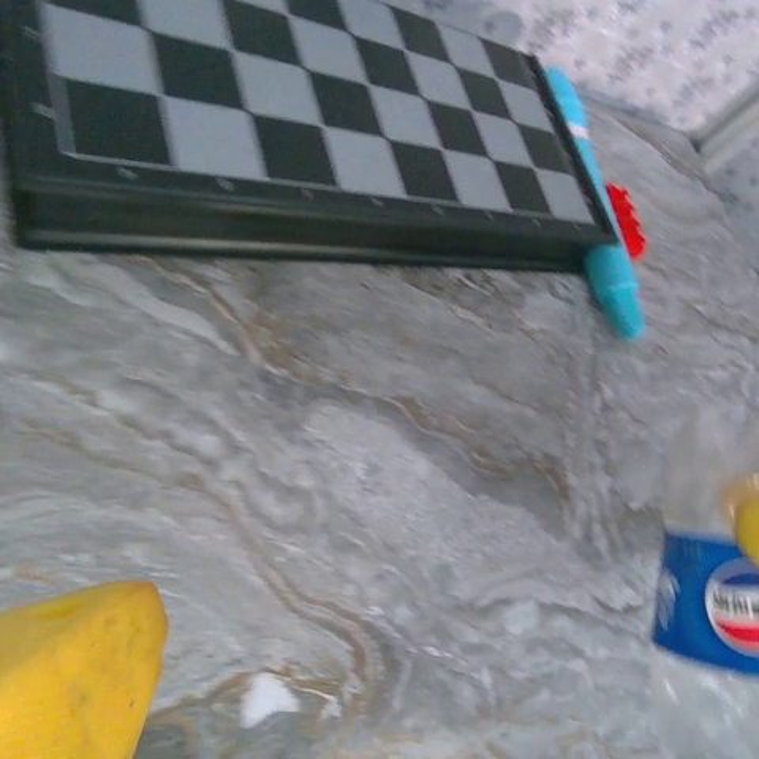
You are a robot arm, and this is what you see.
Which gripper side, right or left, should face the bottle at (728, 702) for a sideways push, as the camera sees it?
Options: left | right
right
To push the bottle at (728, 702) off the nearer of the photo's left and right edges, which side of it do I poke, right or left?
Options: left | right
left
